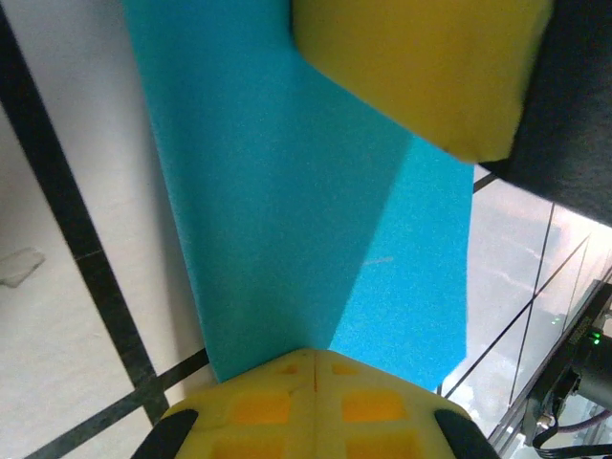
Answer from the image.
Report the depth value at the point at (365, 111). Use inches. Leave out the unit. 3.1
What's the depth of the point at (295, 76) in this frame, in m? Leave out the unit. 0.065
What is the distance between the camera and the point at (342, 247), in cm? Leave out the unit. 8.8
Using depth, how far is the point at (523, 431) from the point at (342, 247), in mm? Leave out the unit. 346
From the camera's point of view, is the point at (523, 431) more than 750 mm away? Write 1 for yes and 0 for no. 0
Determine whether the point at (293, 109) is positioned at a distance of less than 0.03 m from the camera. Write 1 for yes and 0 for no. 0
